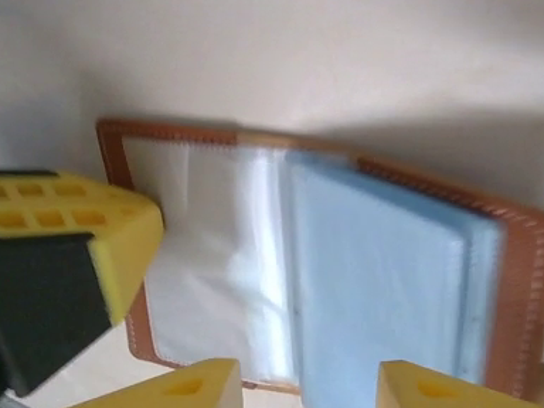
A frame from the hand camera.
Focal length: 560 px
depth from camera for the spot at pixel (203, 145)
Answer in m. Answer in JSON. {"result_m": 0.186}
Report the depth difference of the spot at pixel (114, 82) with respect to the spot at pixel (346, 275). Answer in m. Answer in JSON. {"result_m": 0.031}
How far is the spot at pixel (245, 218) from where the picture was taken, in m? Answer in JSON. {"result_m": 0.193}
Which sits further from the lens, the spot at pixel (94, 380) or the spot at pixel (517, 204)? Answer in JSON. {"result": "spot at pixel (94, 380)"}
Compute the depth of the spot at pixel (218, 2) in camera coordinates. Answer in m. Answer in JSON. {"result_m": 0.161}
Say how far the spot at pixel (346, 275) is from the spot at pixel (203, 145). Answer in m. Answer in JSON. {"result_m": 0.065}
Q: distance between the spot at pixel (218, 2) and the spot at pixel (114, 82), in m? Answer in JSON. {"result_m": 0.053}
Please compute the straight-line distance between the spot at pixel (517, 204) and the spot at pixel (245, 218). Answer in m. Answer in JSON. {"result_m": 0.089}
